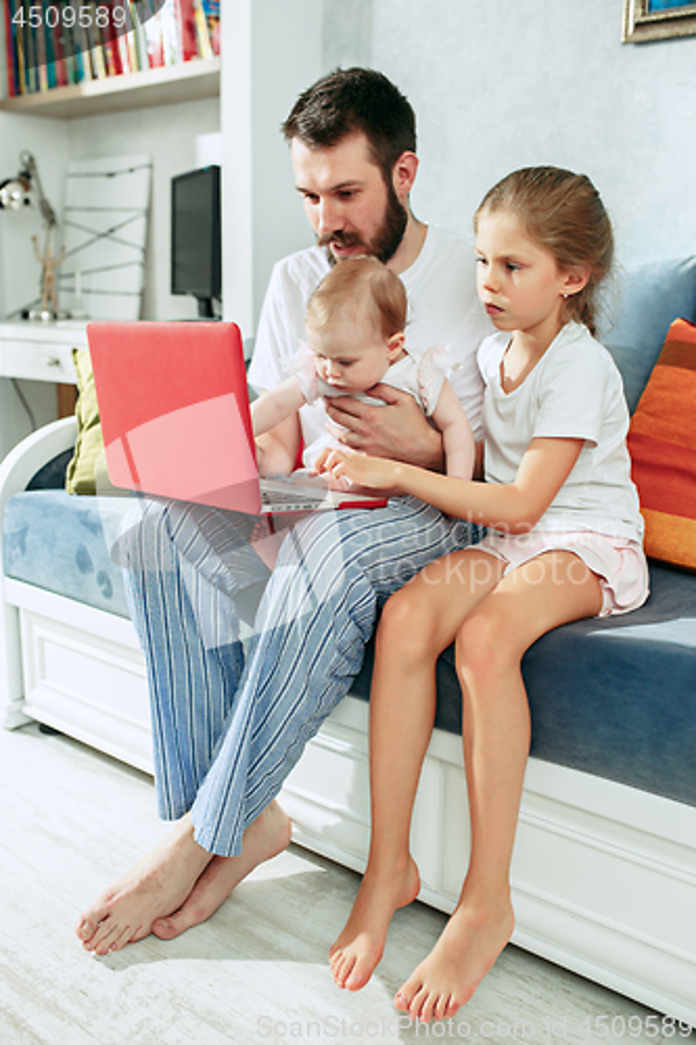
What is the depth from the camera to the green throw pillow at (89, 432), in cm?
162.0
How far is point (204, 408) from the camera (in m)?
0.98
